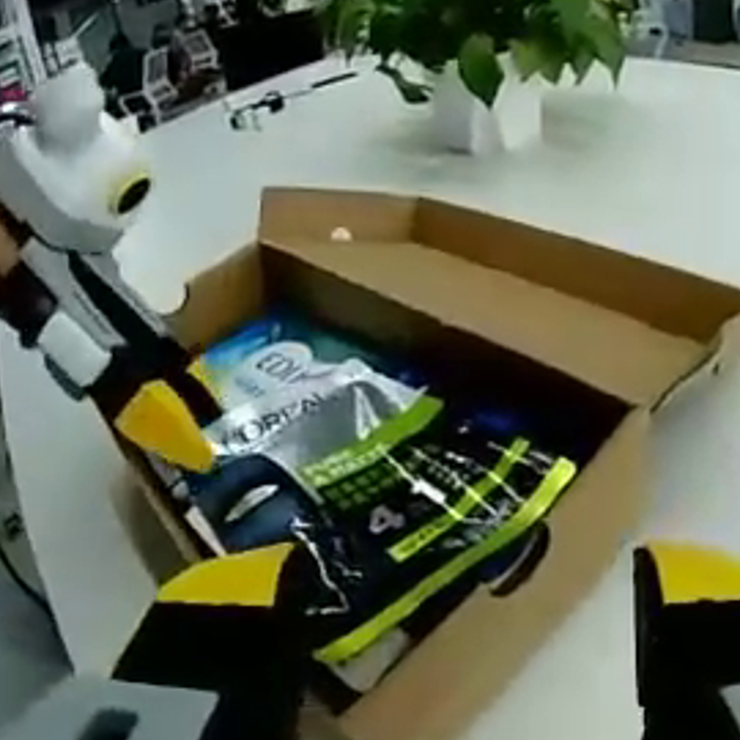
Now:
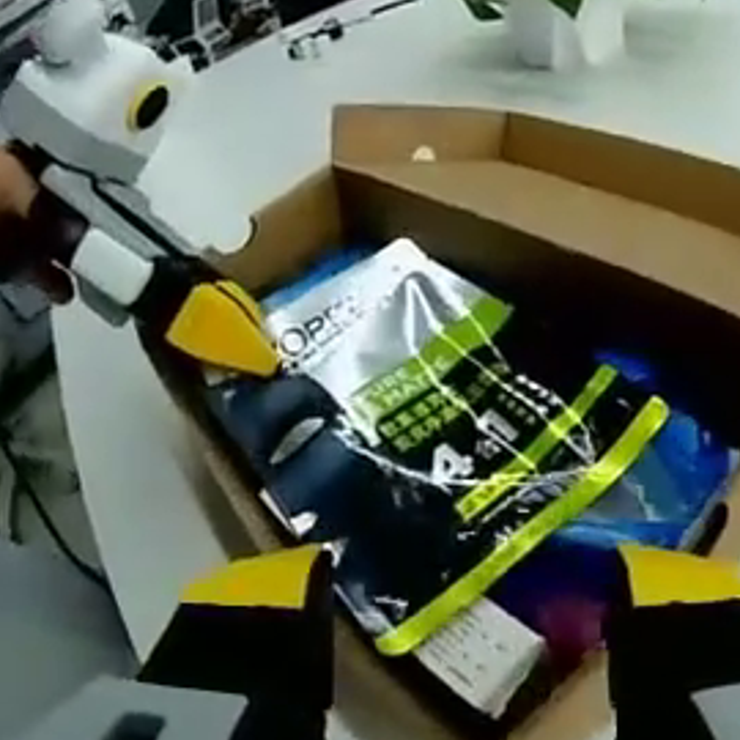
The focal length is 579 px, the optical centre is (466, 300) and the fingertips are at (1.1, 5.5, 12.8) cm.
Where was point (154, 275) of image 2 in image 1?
[111, 365]
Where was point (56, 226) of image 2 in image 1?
[29, 298]
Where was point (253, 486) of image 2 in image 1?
[180, 510]
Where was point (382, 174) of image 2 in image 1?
[301, 251]
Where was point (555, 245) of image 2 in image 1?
[437, 320]
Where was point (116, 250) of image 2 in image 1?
[79, 336]
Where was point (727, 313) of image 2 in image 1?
[570, 376]
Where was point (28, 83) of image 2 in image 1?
[19, 154]
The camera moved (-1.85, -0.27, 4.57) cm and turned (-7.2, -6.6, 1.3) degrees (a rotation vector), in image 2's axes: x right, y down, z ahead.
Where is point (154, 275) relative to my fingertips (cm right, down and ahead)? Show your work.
In image 1: (111, 365)
Lens distortion: too large to triangulate
Depth ≈ 20.8 cm
Right of the camera ≈ -12.5 cm
Down from the camera ≈ -1.0 cm
Offset = (right, down, depth) − fingertips = (-12.5, -1.0, 20.8) − (1.1, 5.5, 12.8) = (-13.6, -6.5, 8.0) cm
If I closed now, would that point be between the fingertips? no
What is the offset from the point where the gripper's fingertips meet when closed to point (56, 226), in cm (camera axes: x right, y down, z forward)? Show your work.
In image 1: (29, 298)
Lens distortion: too large to triangulate
Depth ≈ 19.6 cm
Right of the camera ≈ -17.1 cm
Down from the camera ≈ -3.1 cm
Offset = (right, down, depth) − fingertips = (-17.1, -3.1, 19.6) − (1.1, 5.5, 12.8) = (-18.2, -8.6, 6.8) cm
If I closed now, would that point be between the fingertips? no
